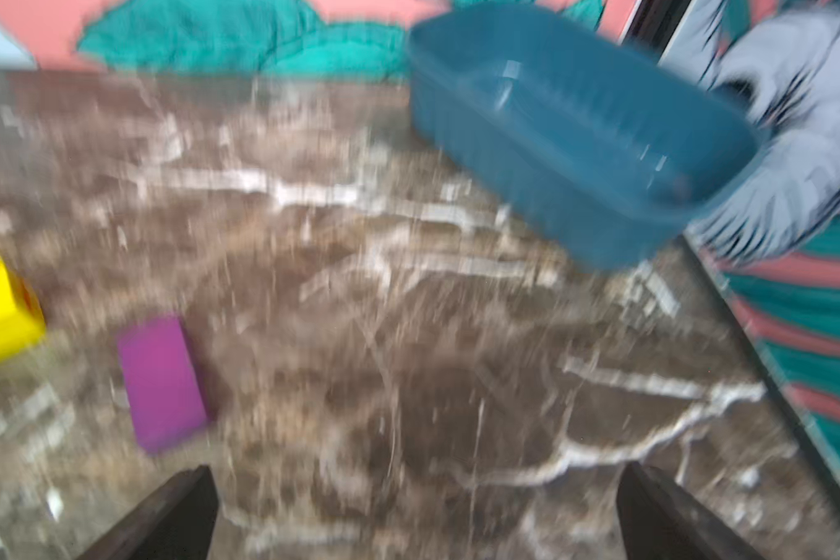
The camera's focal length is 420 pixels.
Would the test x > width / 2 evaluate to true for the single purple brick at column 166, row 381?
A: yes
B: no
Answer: B
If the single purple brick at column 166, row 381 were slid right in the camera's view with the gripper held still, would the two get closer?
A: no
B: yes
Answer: B
